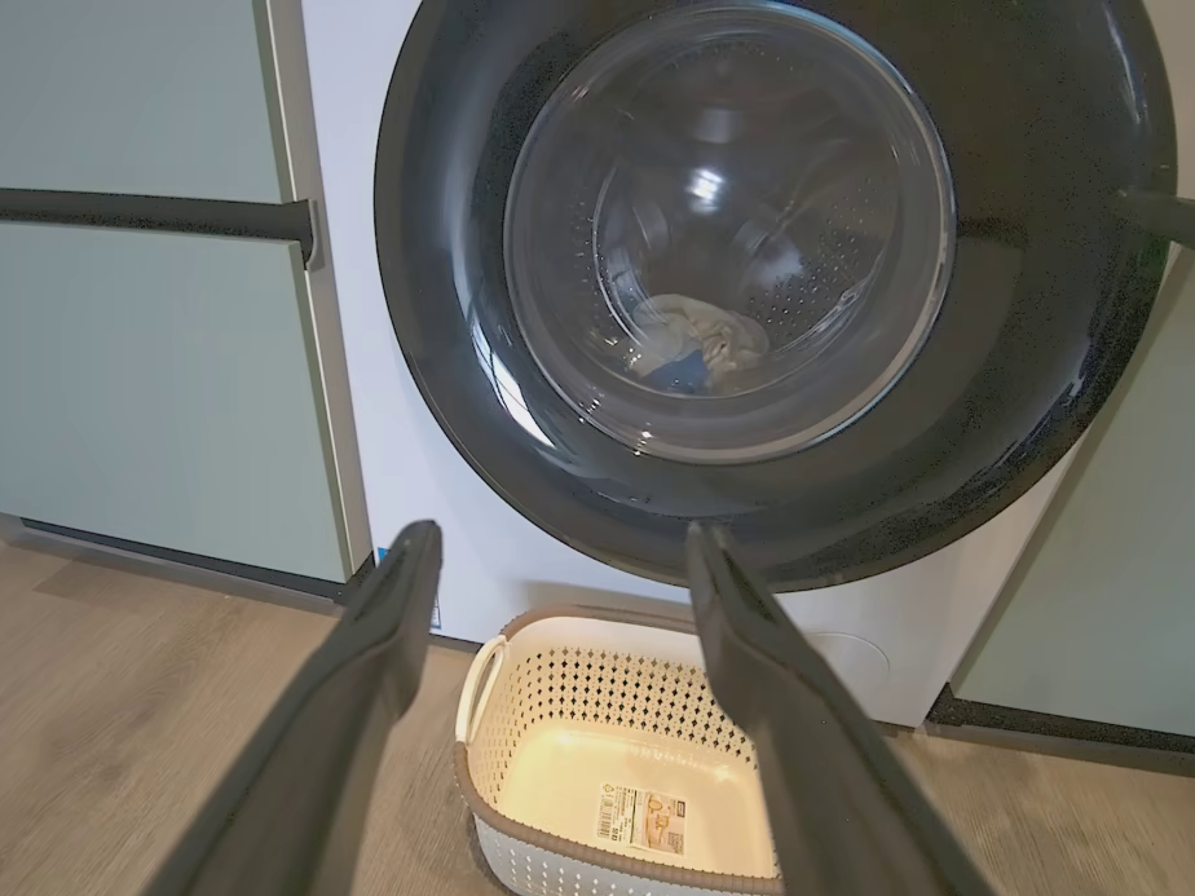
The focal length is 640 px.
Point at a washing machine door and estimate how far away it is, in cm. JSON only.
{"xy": [1036, 388], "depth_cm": 39.3}
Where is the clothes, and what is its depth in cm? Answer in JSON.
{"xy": [705, 343], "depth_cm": 49.8}
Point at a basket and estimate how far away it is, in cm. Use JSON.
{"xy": [596, 684], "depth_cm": 63.1}
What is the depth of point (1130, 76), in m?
0.308
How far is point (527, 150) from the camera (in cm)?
45.5
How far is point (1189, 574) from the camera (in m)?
0.494
